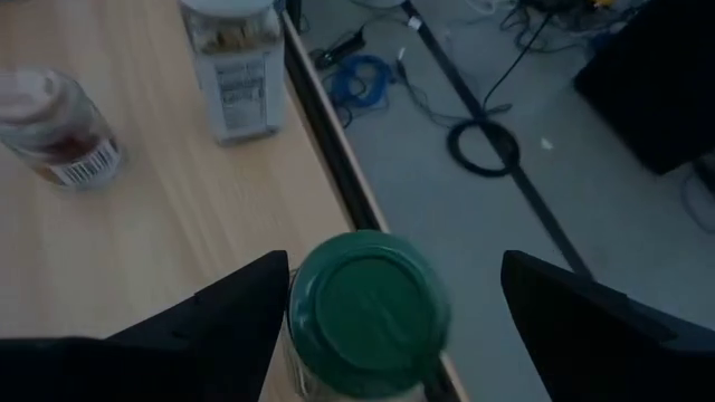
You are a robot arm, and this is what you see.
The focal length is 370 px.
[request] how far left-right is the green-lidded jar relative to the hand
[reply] 0.8 cm to the left.
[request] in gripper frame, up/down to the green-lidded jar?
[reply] 0.2 cm down.
